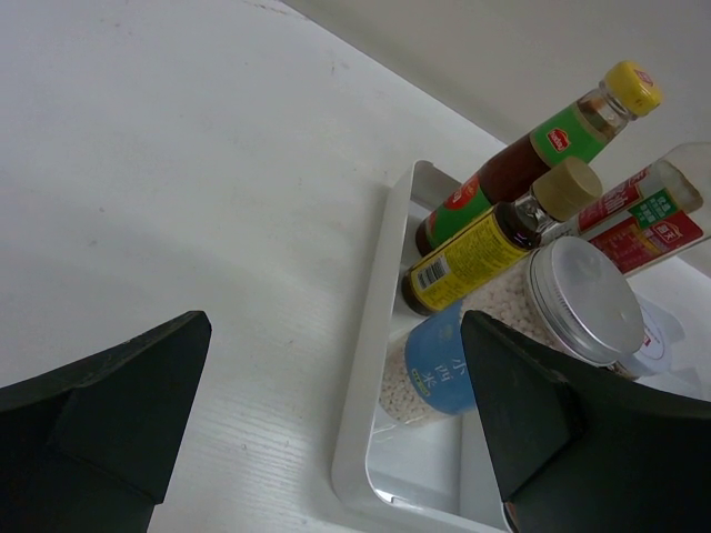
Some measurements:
distance gripper fingertips→the jar at (x=563, y=297)?
[A] 525 mm
[B] 297 mm
[C] 168 mm
[D] 95 mm
[D]

Is the yellow-capped bottle at (x=581, y=130) still farther away than 200 mm along the line the tool tip is pointing?
[A] Yes
[B] No
[B]

Distance of the tray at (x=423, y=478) from the lens?
[A] 76 mm
[B] 143 mm
[C] 272 mm
[C]

How far do the fingertips need to slide left or right to match up with the yellow-capped bottle at (x=581, y=130)?
[A] right 145 mm
[B] left 145 mm
[A]

is the tray left of the jaws
[A] Yes
[B] No
[B]

